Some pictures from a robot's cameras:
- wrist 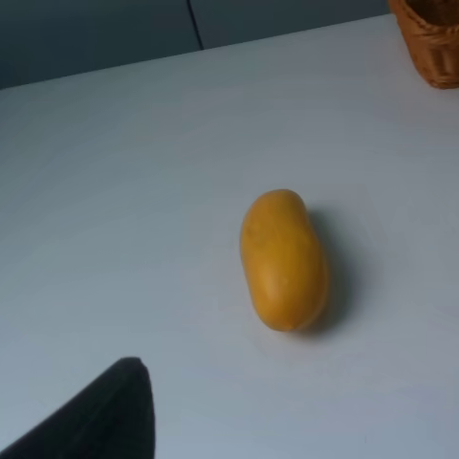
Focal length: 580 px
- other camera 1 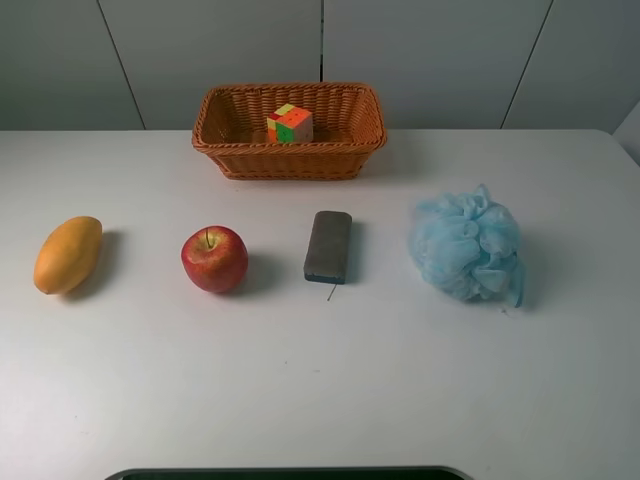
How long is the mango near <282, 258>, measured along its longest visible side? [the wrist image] about 4.4 in
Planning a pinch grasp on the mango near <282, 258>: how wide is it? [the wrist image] about 2.3 in
